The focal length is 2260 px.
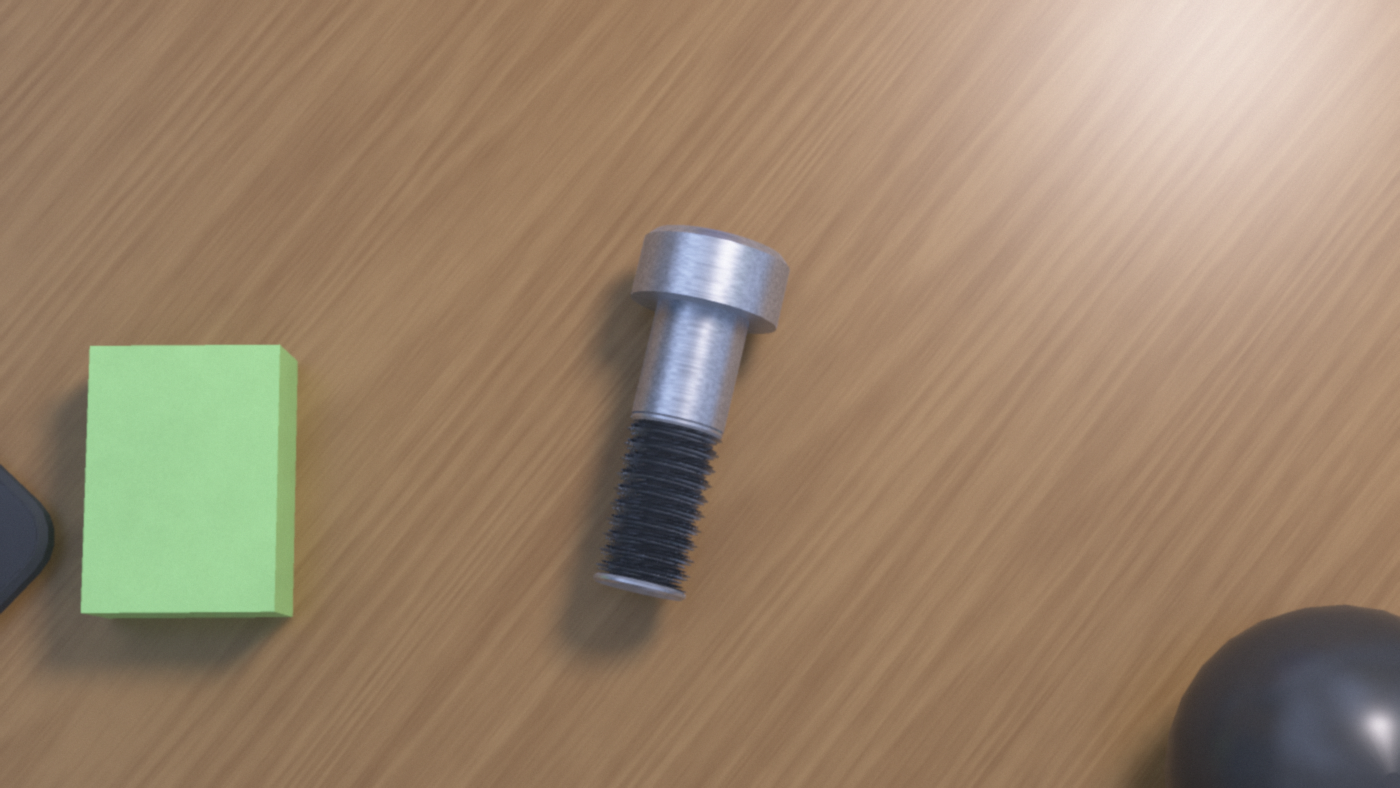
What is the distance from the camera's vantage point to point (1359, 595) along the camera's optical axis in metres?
0.474

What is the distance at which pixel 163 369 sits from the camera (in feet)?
1.509

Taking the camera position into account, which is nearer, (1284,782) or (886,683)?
(1284,782)

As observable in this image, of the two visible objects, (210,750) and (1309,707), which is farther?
(210,750)

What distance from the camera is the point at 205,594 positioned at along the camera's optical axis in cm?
45.3

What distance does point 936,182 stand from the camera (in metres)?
0.487

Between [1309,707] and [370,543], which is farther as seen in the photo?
[370,543]

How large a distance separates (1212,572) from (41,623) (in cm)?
24.6

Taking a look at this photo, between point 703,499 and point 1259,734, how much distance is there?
11.8 cm

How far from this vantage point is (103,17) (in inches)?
19.39

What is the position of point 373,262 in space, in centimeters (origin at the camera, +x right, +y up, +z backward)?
(-7.0, 2.8, -48.4)

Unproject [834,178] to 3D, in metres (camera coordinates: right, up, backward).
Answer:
(0.029, 0.047, -0.487)

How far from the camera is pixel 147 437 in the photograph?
45.8 centimetres

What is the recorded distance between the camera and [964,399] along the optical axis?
480 millimetres

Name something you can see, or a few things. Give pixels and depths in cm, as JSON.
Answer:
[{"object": "block", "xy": [190, 482], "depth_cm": 45.6}]

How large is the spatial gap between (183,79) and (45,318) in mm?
60

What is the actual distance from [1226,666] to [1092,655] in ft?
0.155

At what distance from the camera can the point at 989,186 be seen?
0.487m
